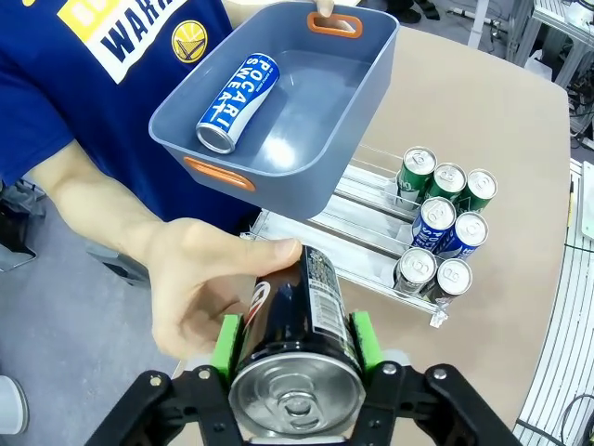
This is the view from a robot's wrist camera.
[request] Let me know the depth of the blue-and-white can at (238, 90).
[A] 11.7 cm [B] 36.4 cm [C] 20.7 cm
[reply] B
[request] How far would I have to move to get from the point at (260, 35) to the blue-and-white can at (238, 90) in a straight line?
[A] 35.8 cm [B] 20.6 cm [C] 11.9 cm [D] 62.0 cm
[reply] C
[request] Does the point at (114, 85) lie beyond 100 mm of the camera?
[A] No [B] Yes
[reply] B
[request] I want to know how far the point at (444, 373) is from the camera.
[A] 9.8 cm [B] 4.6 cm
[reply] A
